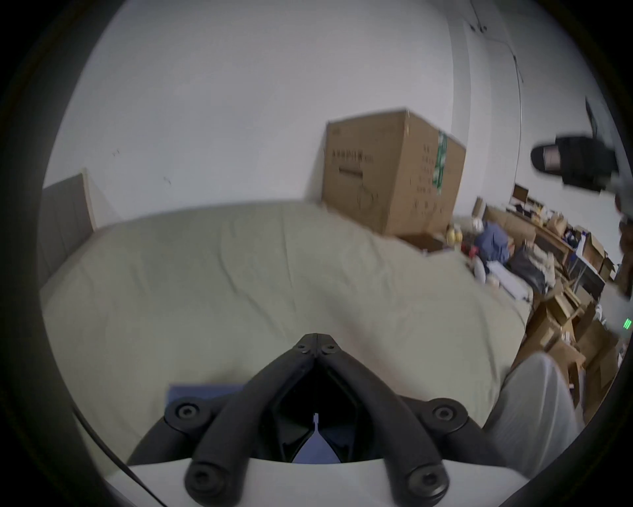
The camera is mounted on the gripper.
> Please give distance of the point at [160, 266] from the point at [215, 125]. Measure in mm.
775 mm
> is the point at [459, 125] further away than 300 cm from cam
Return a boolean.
false
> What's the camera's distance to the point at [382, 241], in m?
0.664 m
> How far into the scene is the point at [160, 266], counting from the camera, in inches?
15.2 in
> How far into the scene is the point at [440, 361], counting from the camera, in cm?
24.5 cm
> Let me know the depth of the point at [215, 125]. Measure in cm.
71.9 cm
